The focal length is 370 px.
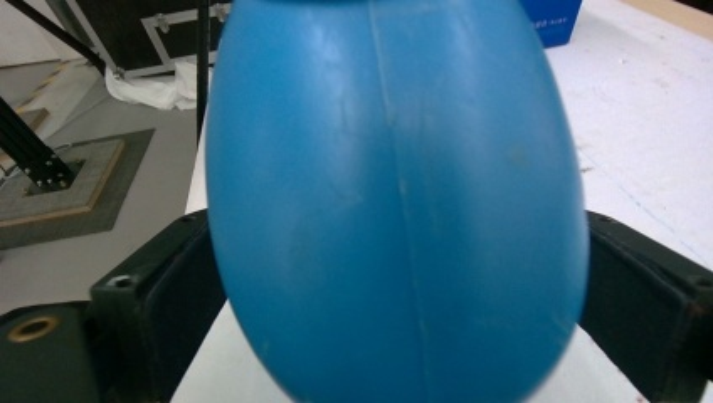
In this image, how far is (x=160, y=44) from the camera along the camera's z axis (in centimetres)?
162.6

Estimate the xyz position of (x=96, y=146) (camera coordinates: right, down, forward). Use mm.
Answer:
(-1086, -227, 1520)

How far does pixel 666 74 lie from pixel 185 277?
41.9 centimetres

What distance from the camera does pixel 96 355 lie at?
57mm

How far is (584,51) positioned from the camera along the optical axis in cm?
37.0

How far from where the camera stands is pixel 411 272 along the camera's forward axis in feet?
0.172

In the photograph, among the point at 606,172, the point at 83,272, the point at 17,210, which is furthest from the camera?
the point at 17,210

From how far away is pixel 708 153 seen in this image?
252 mm

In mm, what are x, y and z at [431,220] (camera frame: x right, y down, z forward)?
(11, 3, 51)

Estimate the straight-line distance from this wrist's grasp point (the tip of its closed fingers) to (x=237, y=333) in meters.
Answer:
0.135

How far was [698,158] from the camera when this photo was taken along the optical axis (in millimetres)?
250

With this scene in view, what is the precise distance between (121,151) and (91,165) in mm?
122

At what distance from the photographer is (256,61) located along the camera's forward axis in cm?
6.4

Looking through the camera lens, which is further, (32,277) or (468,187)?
(32,277)

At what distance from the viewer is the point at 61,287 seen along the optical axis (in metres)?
1.064

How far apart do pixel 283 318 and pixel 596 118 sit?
325 millimetres

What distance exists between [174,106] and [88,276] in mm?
929

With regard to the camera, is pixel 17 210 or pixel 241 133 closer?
pixel 241 133

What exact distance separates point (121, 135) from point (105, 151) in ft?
0.481

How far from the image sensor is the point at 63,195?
1323 mm

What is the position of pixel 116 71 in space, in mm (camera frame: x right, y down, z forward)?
(-1142, -622, 1734)

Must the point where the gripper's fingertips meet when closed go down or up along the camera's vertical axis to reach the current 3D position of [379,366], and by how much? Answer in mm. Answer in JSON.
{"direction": "down", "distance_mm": 19}

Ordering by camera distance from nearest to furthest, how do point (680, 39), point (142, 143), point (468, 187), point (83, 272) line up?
1. point (468, 187)
2. point (680, 39)
3. point (83, 272)
4. point (142, 143)

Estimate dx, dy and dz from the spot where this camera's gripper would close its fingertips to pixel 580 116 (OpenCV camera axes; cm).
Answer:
(17.5, -7.6, 18.4)

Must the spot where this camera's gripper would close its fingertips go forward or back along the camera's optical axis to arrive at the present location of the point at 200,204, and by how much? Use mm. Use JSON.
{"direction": "forward", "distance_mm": 168}

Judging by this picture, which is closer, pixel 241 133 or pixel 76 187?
pixel 241 133

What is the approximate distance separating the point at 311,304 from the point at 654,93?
0.378 m
